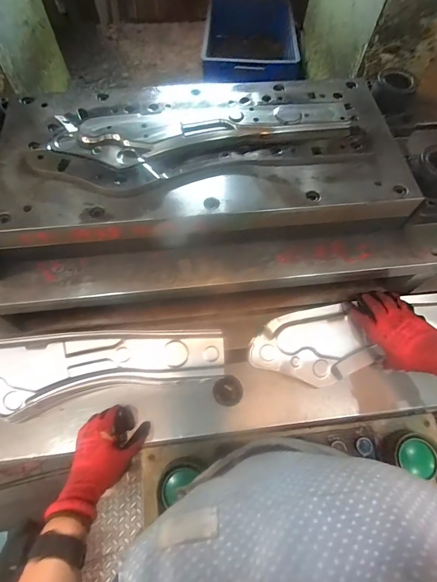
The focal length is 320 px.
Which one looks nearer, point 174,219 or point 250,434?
point 174,219

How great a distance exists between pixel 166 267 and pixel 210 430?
28.3 centimetres

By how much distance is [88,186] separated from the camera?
462 millimetres

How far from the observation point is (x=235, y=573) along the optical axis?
20.0 cm

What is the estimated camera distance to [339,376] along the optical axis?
22.50 inches

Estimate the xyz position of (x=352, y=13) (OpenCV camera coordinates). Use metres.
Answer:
(0.352, -0.730, 0.853)

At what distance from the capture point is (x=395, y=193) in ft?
1.569

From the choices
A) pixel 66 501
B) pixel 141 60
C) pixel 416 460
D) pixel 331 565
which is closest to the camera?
pixel 331 565

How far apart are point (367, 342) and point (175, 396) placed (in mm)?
342

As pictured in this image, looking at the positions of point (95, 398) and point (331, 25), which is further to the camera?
point (331, 25)

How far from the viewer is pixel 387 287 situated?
0.638 metres

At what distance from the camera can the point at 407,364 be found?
1.611 feet

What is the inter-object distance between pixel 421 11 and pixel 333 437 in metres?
0.975

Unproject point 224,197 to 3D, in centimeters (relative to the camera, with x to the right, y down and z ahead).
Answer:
(0.9, -13.3, 46.4)

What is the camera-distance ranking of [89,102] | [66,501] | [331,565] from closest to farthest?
[331,565]
[66,501]
[89,102]

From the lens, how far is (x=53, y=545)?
37.2 cm

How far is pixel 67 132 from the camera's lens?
0.495 m

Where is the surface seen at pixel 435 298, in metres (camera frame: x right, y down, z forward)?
(0.407, 0.014, 0.610)

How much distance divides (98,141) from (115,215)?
0.129 metres

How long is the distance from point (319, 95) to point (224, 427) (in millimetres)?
583

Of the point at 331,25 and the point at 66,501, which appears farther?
the point at 331,25

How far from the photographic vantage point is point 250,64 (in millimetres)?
1045

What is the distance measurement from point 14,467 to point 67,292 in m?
1.382
